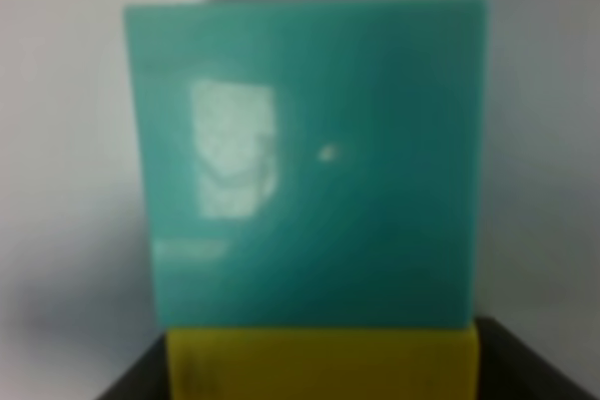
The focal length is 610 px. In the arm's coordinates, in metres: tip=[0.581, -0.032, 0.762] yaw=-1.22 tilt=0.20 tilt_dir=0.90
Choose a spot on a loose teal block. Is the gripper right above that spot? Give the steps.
Loose teal block: pixel (308, 159)
Where the gripper would land: (317, 352)
Offset right in the image ≈ 0.000 m
Offset up in the image ≈ 0.043 m
Image right, in the arm's axes = (cos(yaw), sin(yaw)) = (cos(-1.22), sin(-1.22)) = (0.344, -0.939)
Image up, in the arm's axes = (-sin(yaw), cos(yaw)) = (0.939, 0.344)
Move = offset right × image right + offset up × image up = 0.000 × (0.344, -0.939) + 0.043 × (0.939, 0.344) = (0.040, 0.015) m
Goal = tip + move = (0.581, -0.032) + (0.040, 0.015) = (0.621, -0.017) m
Distance to move = √(0.040² + 0.015²) = 0.043 m
Lined up (within 0.02 m)? 0.043 ≥ 0.02, so no
